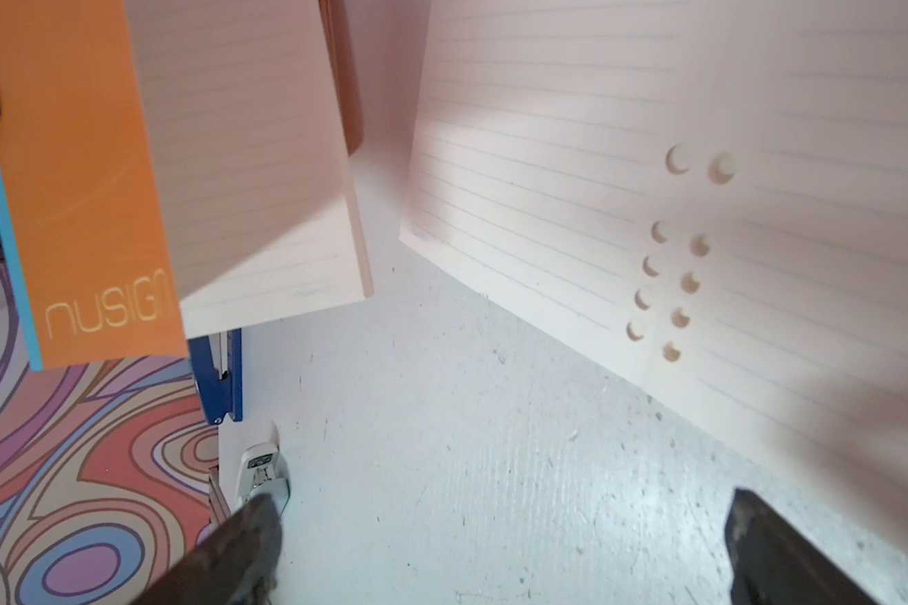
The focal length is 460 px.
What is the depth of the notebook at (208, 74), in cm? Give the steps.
Real size ≈ 13.2 cm
Edge pixels: (1, 108), (329, 55)
Size in pixels = √((329 − 1)² + (108 − 55)²) = 332 px
Distance from the camera = focal length × real size ÷ size in pixels = 460 × 13.2 ÷ 332 = 18.3 cm
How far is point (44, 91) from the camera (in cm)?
17.9
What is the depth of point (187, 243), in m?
0.178
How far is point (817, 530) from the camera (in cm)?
10.7
